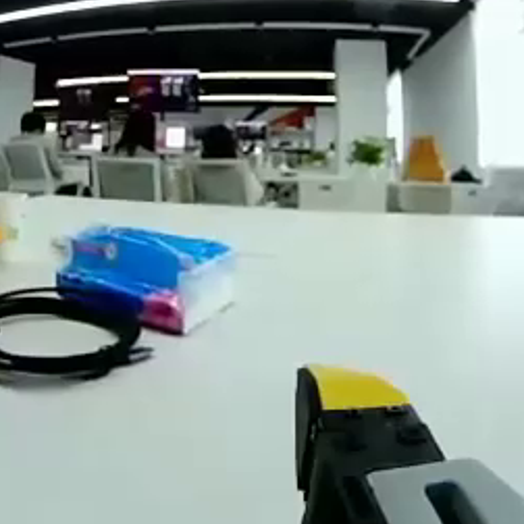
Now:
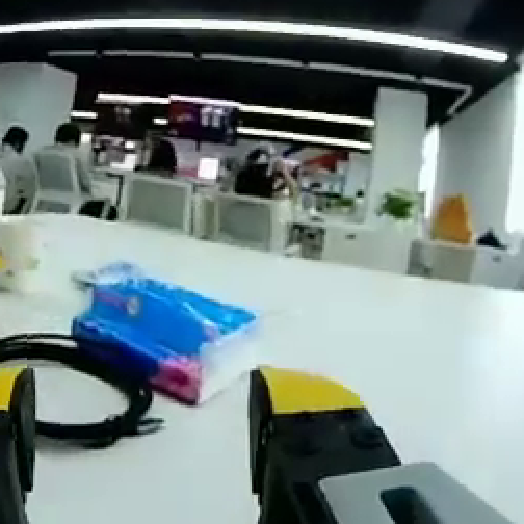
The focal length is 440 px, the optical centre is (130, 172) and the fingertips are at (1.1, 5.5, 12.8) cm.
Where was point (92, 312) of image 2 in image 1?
[73, 264]
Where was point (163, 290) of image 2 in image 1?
[138, 234]
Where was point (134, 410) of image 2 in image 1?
[123, 343]
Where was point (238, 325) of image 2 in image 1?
[212, 255]
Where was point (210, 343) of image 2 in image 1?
[186, 272]
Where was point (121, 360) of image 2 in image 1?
[106, 304]
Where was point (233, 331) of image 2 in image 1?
[208, 261]
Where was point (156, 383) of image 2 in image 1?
[143, 319]
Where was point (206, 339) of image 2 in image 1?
[183, 269]
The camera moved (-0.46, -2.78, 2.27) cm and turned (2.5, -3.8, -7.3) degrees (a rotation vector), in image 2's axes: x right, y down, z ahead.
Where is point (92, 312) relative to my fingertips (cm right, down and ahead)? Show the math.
In image 1: (73, 264)
Lens distortion: too large to triangulate
Estimated depth ≈ 37.6 cm
Right of the camera ≈ -3.4 cm
Down from the camera ≈ 12.5 cm
Offset = (right, down, depth) − fingertips = (-3.4, 12.5, 37.6) − (1.1, 5.5, 12.8) = (-4.5, 7.0, 24.8) cm
Between the fingers? no
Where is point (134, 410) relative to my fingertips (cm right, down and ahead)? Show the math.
In image 1: (123, 343)
Lens distortion: too large to triangulate
Estimated depth ≈ 25.2 cm
Right of the camera ≈ 0.2 cm
Down from the camera ≈ 15.3 cm
Offset = (right, down, depth) − fingertips = (0.2, 15.3, 25.2) − (1.1, 5.5, 12.8) = (-0.9, 9.8, 12.4) cm
Between the fingers? no
